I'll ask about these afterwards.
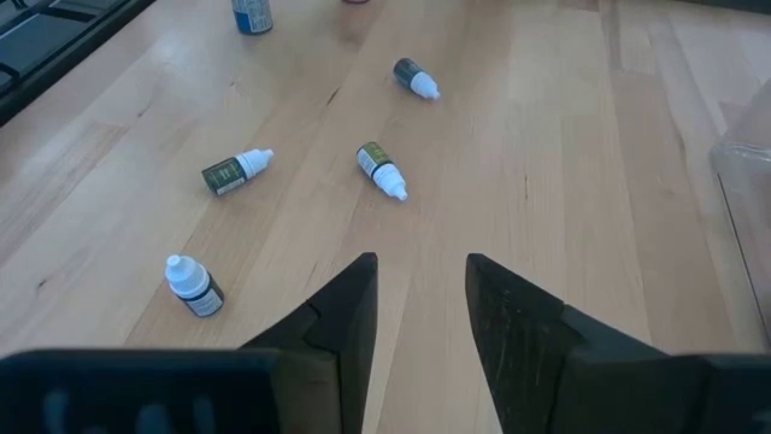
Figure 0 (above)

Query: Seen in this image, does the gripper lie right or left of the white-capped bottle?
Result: Right.
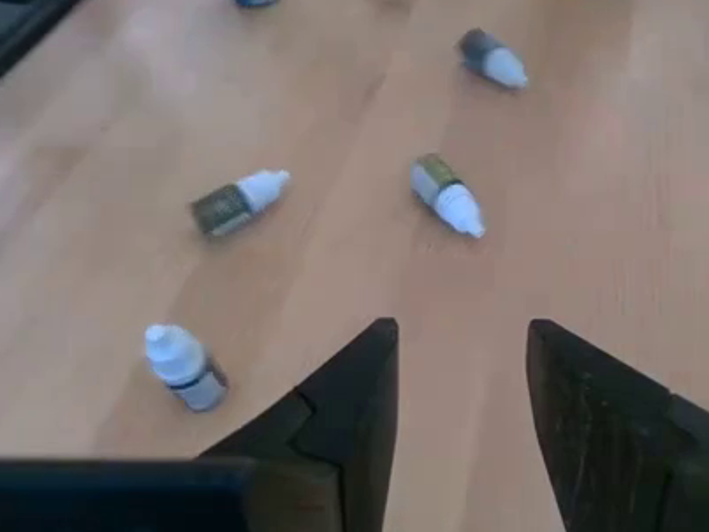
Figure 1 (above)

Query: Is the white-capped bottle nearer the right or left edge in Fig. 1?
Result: Left.
